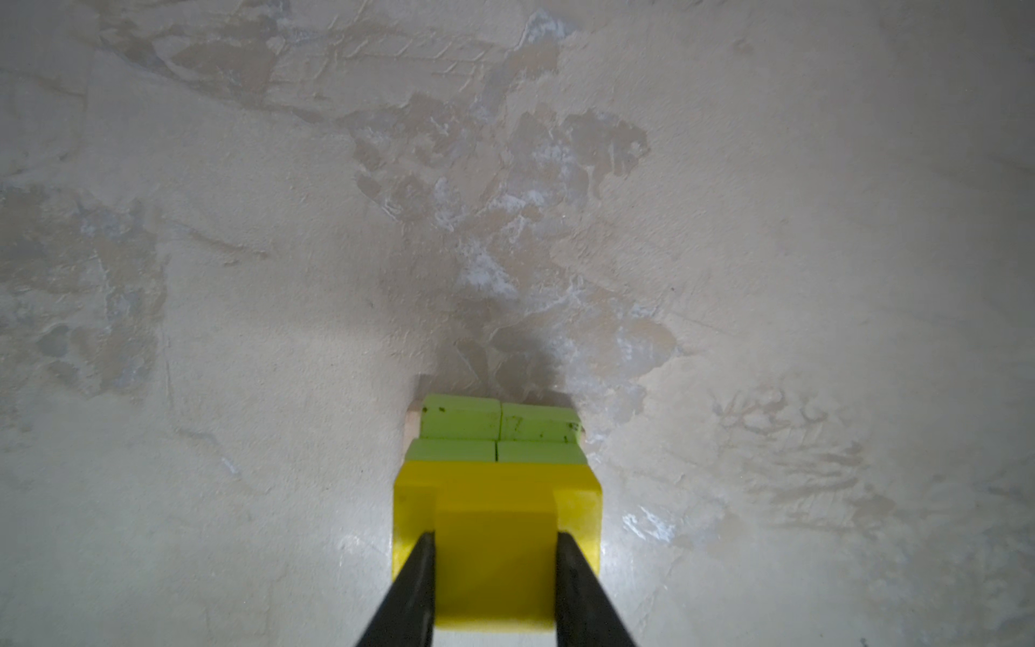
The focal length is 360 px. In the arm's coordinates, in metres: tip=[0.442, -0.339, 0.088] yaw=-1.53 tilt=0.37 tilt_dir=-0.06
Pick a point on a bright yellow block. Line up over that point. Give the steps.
Bright yellow block: at (494, 510)
Where the gripper would land: (494, 522)
Offset right in the image ~ -0.001 m
Offset up in the image ~ 0.006 m
Image right, in the arm's axes = (cos(yaw), sin(yaw)) = (cos(-1.53), sin(-1.53)) = (0.041, -0.999)
Image up, in the arm's axes = (-sin(yaw), cos(yaw)) = (0.999, 0.041)
Move = offset right * image right + offset up * image up = -0.001 * (0.041, -0.999) + 0.006 * (0.999, 0.041) = (0.006, 0.001) m
Target = tip + move = (0.442, -0.339) + (0.006, 0.001) = (0.448, -0.338) m
Length of the move = sqrt(0.006**2 + 0.001**2) = 0.006 m
Lined up already (within 0.02 m)? 0.006 < 0.02, so yes
